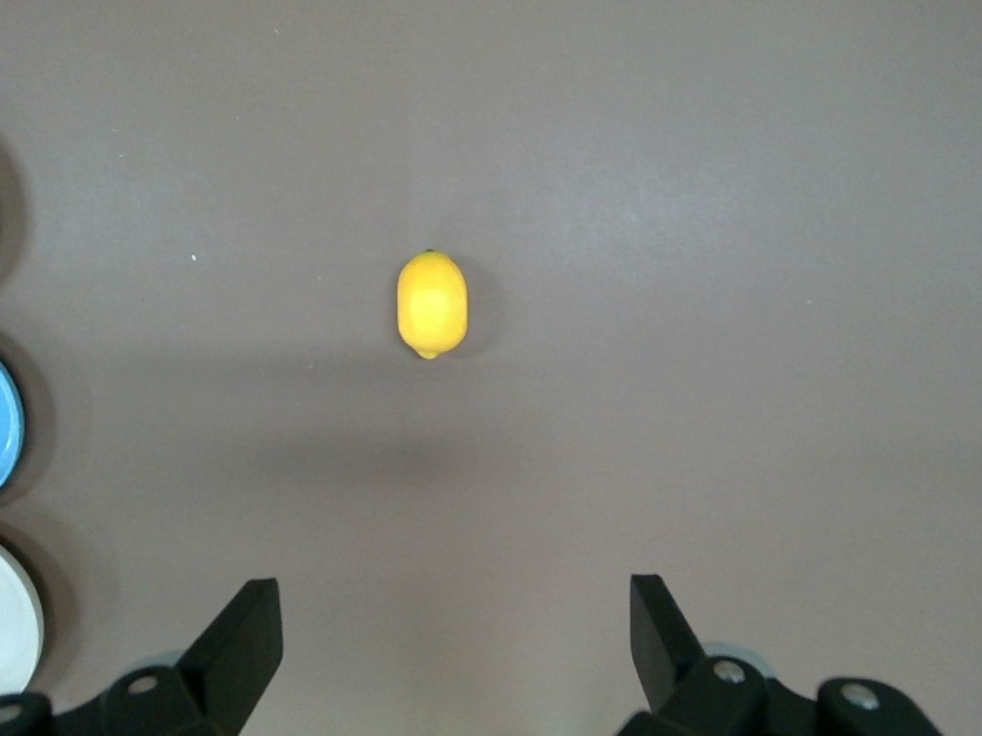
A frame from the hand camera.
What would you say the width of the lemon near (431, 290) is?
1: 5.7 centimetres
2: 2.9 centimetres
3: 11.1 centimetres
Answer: 1
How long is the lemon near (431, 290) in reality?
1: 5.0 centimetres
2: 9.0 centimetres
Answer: 2
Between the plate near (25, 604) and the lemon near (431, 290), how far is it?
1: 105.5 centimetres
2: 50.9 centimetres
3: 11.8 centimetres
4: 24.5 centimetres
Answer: 2
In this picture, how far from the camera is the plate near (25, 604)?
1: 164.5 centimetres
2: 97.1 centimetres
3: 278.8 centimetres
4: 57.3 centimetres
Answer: 4
